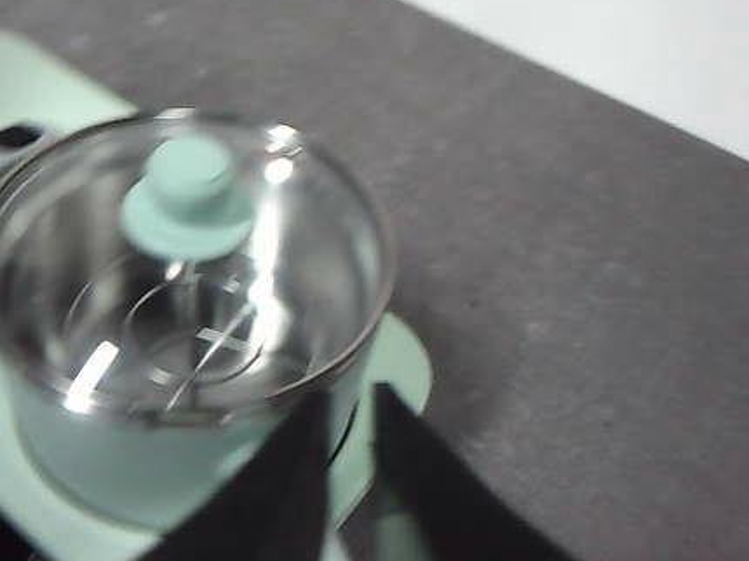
Input: How far ahead of the fingertips is the pot seen at (201, 331), measured along the gripper's pointing direction? Use a full sentence.
Output: The remaining forward travel before the fingers are even with the pot seen at (201, 331) is 20.8cm.
Input: Looking at the gripper, is the pot seen at (201, 331) off to its left or its right? Use a full sentence.
Output: The side of the gripper that the pot seen at (201, 331) is on is the left.
